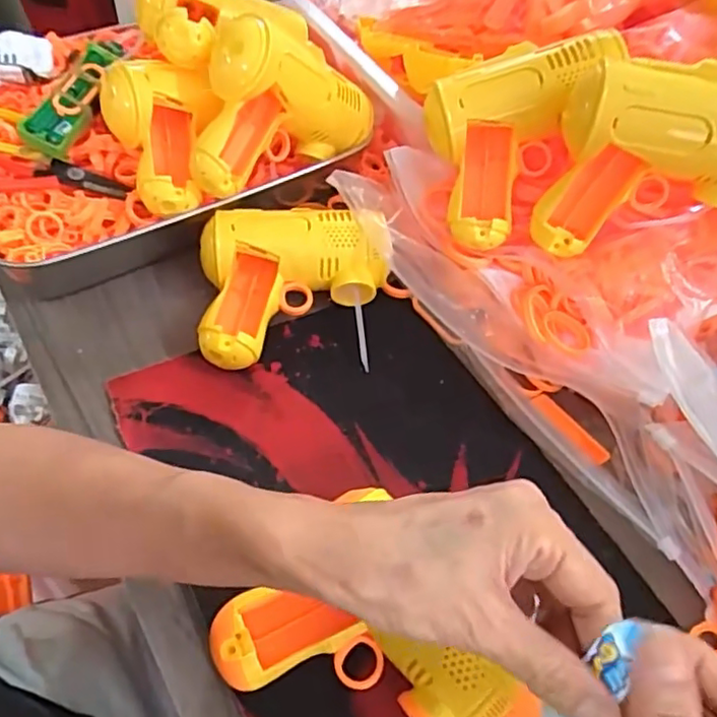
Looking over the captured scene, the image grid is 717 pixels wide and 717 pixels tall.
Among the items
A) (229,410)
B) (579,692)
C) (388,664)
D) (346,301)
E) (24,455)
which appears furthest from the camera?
(346,301)

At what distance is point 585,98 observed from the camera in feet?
1.221

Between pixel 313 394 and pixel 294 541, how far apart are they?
207 mm

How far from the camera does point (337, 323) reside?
0.462m

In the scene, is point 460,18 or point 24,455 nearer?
point 24,455

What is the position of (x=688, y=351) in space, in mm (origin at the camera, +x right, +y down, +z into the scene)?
(190, -4, 363)

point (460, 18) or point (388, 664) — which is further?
point (460, 18)

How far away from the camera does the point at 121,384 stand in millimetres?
417

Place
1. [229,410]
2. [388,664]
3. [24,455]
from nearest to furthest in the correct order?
[24,455] → [388,664] → [229,410]

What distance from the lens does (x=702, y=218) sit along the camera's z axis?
40.3cm

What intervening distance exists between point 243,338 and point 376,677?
0.702 feet

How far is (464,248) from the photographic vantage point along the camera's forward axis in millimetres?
438

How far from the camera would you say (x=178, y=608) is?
34.3 cm

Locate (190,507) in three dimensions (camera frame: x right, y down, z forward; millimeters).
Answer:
(-66, 58, 247)

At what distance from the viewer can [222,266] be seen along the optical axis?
435 millimetres

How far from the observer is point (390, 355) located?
0.454 m

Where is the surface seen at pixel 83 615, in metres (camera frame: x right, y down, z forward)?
(-0.202, 0.189, 0.464)

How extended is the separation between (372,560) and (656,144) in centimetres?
29.2

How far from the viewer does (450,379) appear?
1.452ft

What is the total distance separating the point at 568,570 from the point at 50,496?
210 mm

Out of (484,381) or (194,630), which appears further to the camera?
(484,381)

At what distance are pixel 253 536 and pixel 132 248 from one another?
0.279 m

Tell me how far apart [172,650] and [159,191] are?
0.287m
